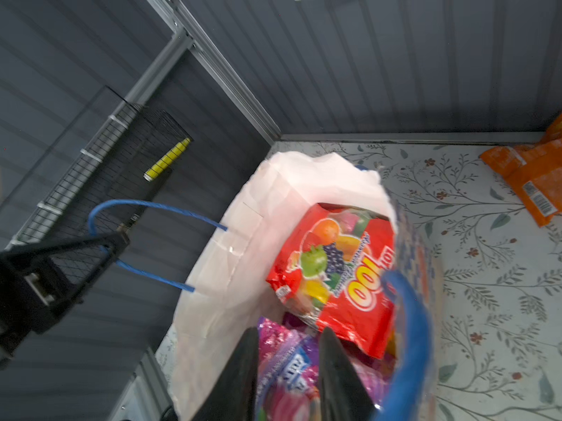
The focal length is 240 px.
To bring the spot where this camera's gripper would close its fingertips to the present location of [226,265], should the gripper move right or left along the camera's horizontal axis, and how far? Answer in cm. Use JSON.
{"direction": "left", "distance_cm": 7.4}

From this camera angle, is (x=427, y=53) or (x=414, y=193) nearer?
(x=427, y=53)

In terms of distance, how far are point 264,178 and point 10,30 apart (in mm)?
523

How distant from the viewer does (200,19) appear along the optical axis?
1.865 feet

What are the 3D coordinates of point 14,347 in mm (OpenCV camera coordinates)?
(-194, 94, 182)

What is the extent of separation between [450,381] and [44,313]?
0.45 meters

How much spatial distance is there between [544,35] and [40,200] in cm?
86.6

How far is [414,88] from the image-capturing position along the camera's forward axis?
1.445ft

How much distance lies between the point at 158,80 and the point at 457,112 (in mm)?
656

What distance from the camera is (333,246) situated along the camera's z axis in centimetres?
24.1

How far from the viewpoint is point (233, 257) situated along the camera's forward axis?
1.055 feet

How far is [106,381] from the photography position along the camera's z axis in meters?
0.65

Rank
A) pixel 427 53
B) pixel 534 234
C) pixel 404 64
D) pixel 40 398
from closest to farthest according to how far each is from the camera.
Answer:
pixel 534 234 → pixel 427 53 → pixel 404 64 → pixel 40 398

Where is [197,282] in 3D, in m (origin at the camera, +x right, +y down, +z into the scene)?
(-0.104, 0.084, 0.301)

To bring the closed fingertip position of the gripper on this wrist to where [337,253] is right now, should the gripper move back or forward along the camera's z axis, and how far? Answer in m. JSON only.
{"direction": "forward", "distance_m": 0.140}

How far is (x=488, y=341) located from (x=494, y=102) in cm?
35.6

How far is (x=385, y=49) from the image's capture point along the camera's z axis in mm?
404

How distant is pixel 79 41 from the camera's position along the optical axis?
1.577ft

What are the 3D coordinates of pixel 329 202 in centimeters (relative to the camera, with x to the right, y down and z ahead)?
(6.0, -0.9, 29.1)

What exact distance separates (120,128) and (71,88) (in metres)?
0.10

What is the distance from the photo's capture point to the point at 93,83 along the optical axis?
1.665 feet

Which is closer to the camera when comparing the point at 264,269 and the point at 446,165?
the point at 264,269

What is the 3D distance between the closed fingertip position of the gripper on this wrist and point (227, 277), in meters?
0.24

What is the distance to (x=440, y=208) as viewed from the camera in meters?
0.41

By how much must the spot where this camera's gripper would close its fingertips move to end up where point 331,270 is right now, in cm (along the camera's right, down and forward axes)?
(4.7, 0.6, 13.4)

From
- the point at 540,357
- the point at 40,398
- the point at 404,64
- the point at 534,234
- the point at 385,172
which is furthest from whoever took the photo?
the point at 40,398

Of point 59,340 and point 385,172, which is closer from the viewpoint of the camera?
point 385,172
